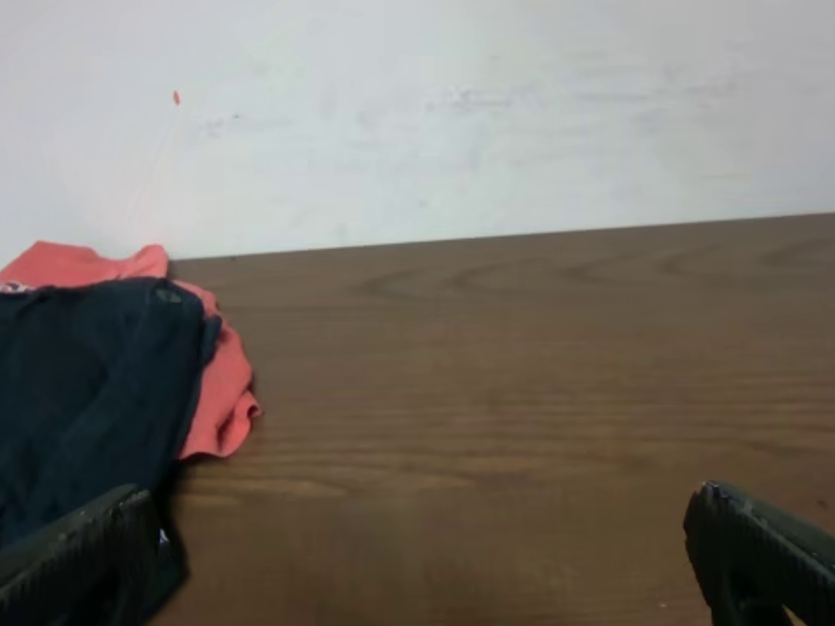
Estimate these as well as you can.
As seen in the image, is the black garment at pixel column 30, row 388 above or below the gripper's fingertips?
Above
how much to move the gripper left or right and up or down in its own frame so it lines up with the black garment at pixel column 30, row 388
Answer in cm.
Left by 22.7 cm, then down by 10.8 cm
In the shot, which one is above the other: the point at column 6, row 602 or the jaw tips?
The jaw tips
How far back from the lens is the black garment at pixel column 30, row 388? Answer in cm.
About 32.3 cm
